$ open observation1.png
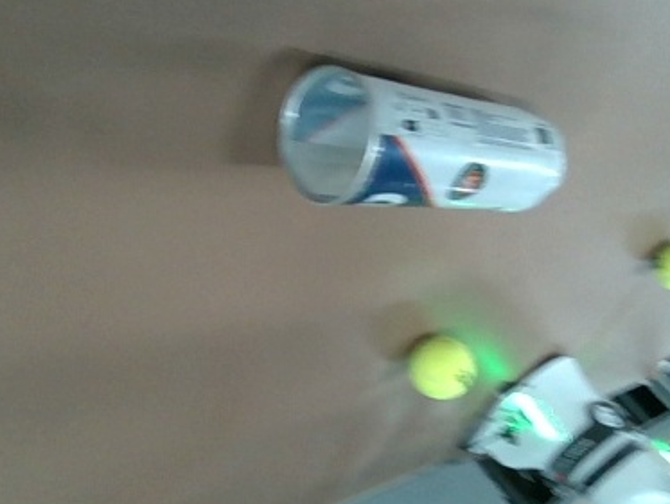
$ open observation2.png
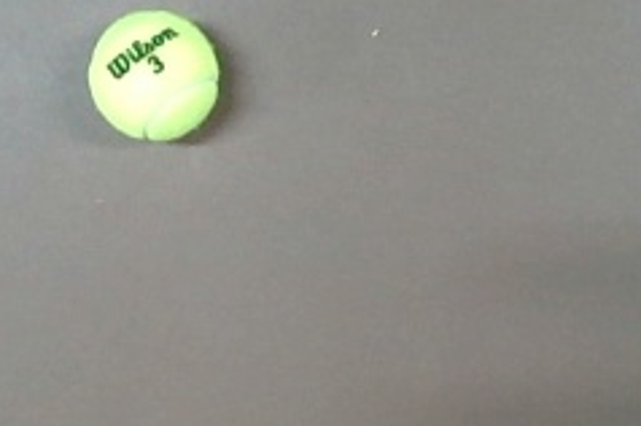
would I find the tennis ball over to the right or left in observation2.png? Left.
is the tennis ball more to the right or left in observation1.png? Right.
